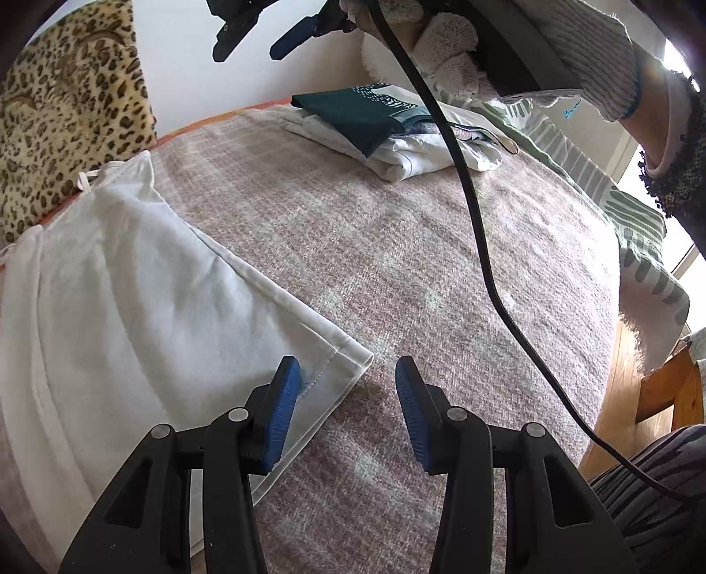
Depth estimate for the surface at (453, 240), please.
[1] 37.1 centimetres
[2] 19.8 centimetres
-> 2
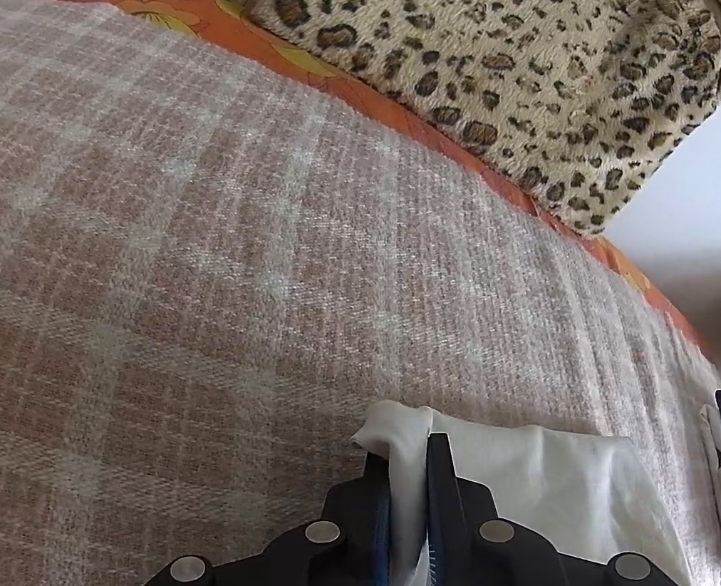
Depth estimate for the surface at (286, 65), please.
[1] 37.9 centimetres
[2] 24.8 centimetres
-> 2
